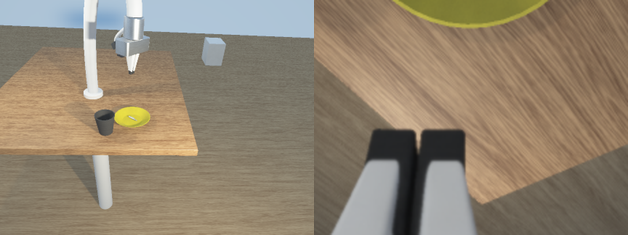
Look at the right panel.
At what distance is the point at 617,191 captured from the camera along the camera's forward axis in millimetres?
1756

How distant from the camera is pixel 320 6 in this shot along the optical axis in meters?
0.316

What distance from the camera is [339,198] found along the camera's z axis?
1.907 metres

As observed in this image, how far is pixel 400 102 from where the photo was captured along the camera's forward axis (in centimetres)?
37.5

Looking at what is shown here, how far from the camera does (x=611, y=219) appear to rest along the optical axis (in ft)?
6.150
